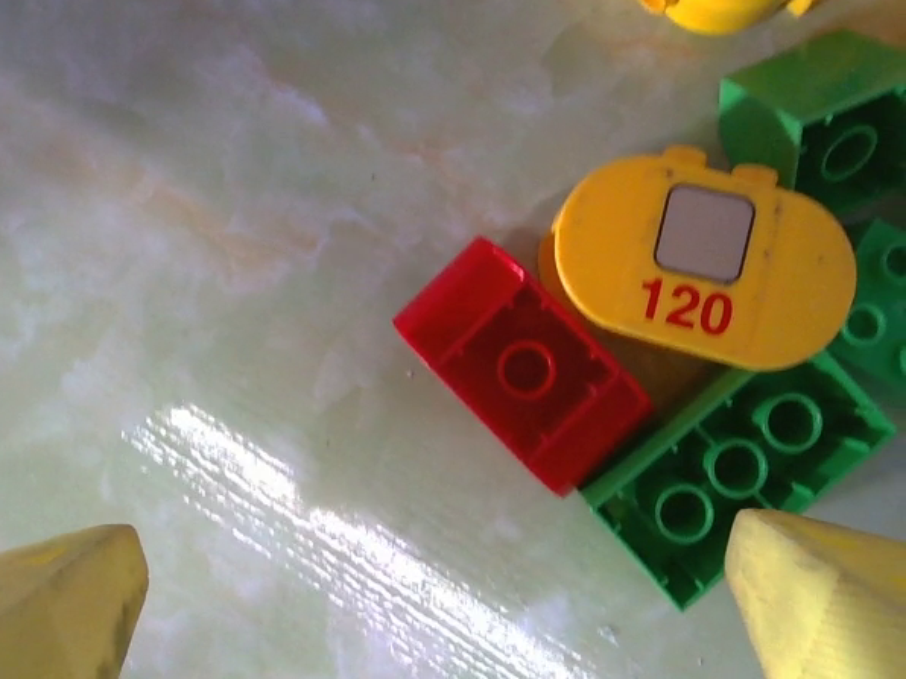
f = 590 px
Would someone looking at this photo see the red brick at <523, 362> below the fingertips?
No.
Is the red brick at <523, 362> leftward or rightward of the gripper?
Right.
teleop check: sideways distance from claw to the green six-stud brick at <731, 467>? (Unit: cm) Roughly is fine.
7 cm to the right.
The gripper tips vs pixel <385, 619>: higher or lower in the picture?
Higher.
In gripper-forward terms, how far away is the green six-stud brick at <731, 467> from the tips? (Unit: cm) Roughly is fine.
Around 4 cm.
